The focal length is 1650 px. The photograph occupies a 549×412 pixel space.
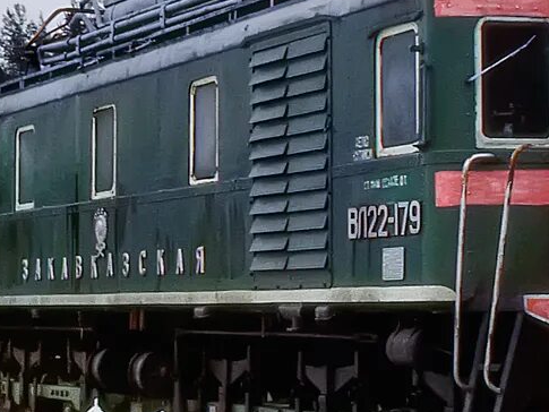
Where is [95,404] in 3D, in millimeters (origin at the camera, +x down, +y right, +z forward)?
(1786, -1601, 14971)

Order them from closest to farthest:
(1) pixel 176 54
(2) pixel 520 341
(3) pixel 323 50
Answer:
(2) pixel 520 341
(3) pixel 323 50
(1) pixel 176 54

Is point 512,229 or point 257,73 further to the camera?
point 257,73

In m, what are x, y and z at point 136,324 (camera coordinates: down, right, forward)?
(1.00, -1.16, 14.00)

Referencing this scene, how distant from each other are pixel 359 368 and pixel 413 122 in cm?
197

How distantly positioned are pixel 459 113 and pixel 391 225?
0.89m

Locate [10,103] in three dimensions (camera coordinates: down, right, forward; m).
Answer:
(-1.02, -2.63, 16.76)

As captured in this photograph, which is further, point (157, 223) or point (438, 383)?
point (157, 223)

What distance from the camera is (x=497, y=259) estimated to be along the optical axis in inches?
358

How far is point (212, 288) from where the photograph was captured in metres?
12.4

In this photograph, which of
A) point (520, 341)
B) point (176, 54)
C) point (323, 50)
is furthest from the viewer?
point (176, 54)

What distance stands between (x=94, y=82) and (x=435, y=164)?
19.1 feet

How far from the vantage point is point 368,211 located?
33.8 ft

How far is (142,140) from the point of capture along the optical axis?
13.7 metres

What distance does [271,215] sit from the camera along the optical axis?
11496 mm

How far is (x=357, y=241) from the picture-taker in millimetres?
10445

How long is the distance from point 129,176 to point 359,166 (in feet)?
12.6

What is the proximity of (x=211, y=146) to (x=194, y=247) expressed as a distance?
2.58 feet

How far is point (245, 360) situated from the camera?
12724 mm

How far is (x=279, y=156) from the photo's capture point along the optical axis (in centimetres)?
1142

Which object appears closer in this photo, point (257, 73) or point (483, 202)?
point (483, 202)

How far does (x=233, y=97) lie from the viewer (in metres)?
12.1

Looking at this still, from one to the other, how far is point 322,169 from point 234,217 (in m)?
1.39
